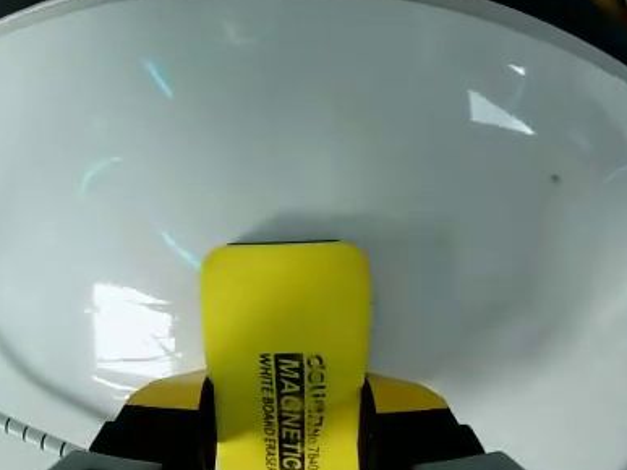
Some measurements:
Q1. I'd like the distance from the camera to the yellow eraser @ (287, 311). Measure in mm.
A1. 93 mm

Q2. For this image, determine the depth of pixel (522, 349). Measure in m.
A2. 0.128 m

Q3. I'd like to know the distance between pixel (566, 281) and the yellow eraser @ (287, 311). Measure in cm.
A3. 13.3 cm

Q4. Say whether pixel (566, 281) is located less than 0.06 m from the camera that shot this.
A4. No

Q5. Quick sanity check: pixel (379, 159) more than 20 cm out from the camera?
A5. No

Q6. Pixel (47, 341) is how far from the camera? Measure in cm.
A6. 11.4 cm

